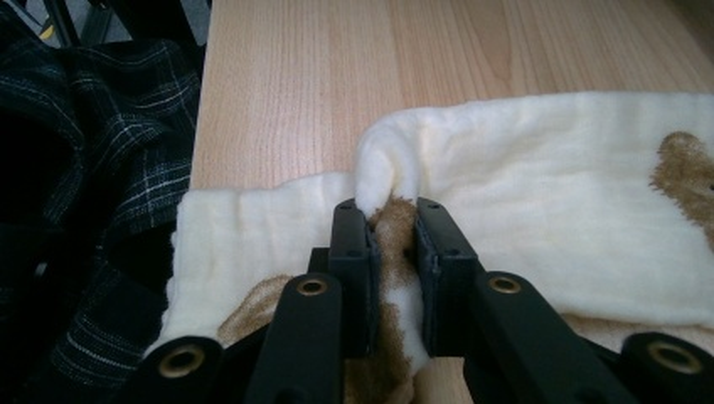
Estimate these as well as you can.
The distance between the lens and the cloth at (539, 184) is 0.096 meters.
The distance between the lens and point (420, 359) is 0.074 meters.
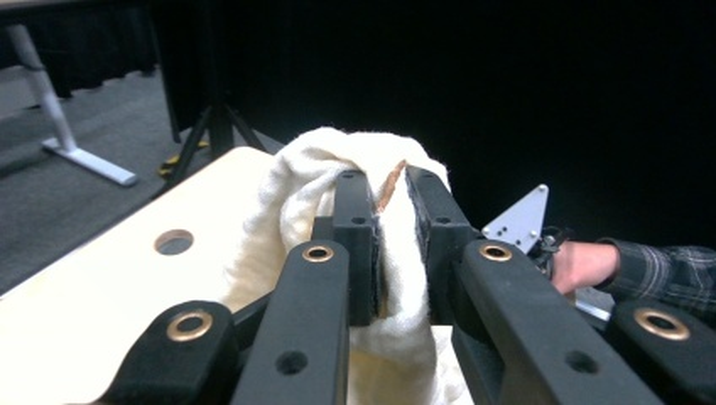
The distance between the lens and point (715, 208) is 0.738 meters.
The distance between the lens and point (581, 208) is 0.893 meters.
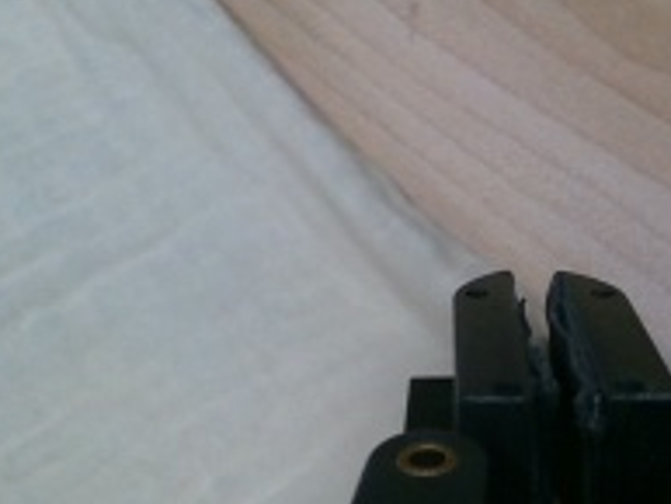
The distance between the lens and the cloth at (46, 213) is 0.143 meters.
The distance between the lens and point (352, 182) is 0.134 meters.
